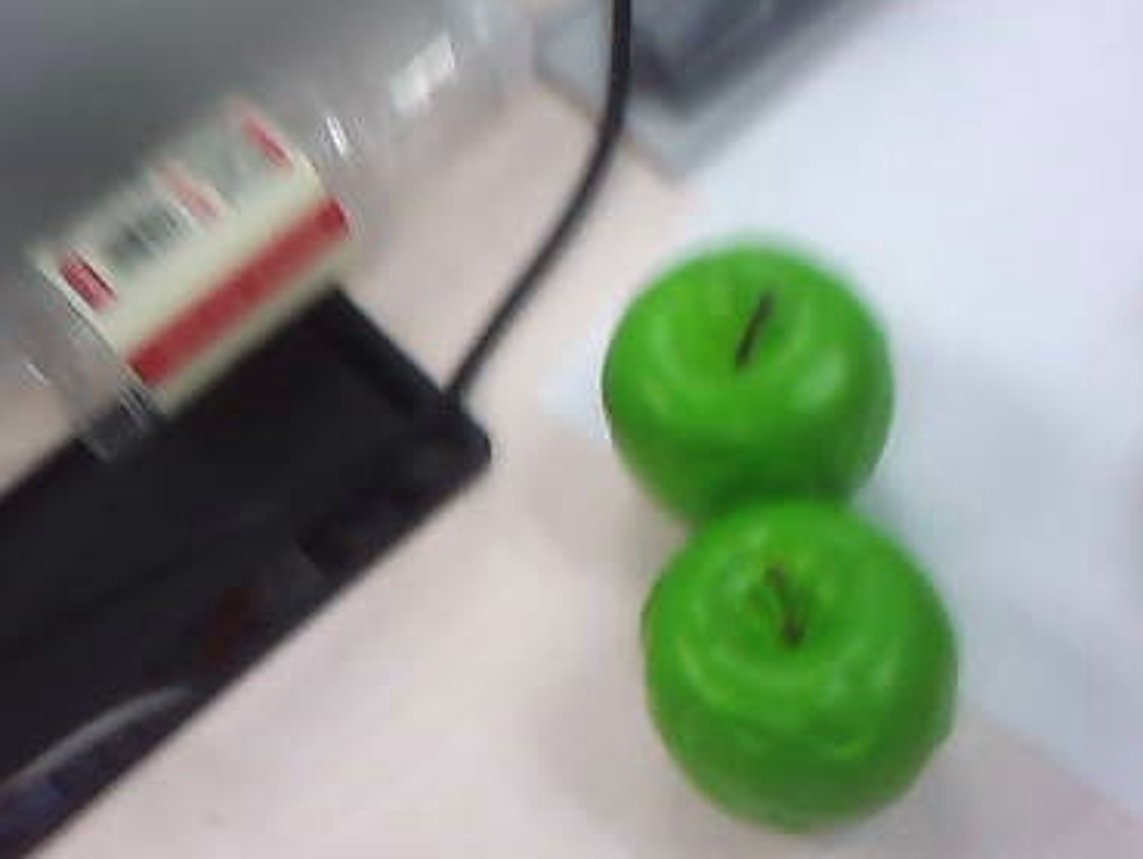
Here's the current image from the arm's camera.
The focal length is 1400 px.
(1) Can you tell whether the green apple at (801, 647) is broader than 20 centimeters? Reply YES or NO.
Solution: NO
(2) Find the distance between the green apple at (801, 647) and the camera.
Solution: 32.7 centimeters
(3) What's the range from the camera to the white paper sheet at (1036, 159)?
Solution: 46.2 centimeters
